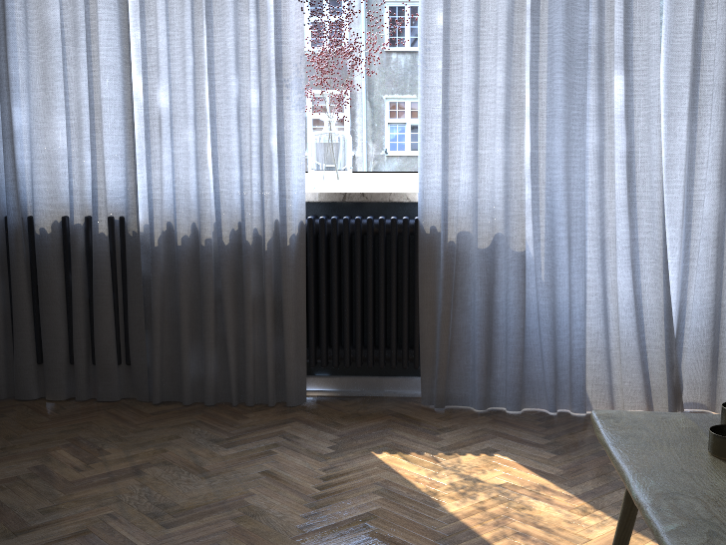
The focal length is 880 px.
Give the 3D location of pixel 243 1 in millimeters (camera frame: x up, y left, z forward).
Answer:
(990, 435, 3288)

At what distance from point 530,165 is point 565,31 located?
0.50m

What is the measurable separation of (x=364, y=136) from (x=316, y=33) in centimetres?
46

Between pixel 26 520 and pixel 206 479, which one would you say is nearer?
pixel 26 520

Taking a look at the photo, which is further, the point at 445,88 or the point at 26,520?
the point at 445,88

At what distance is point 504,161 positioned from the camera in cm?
332

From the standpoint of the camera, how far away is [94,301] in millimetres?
3499

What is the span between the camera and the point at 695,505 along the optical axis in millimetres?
1034

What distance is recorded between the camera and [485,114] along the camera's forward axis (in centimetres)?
327

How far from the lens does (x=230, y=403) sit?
353 centimetres

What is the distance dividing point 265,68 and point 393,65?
63 centimetres

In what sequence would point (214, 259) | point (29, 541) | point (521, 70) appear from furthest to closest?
point (214, 259) → point (521, 70) → point (29, 541)

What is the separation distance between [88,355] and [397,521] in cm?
175

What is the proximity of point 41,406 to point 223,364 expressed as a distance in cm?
73

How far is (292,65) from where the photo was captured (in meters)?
3.33

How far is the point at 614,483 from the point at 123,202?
2.11 meters

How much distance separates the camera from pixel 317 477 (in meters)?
2.69

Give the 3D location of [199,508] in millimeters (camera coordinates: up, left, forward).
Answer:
(-657, 453, 2451)

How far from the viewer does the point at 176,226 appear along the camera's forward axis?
3.42 metres

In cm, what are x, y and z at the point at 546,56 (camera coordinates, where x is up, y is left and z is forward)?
(78, -67, 322)

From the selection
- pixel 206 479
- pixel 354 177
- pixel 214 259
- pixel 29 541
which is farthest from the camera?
pixel 354 177

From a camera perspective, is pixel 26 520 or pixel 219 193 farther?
pixel 219 193

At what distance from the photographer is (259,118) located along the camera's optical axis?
3.33m
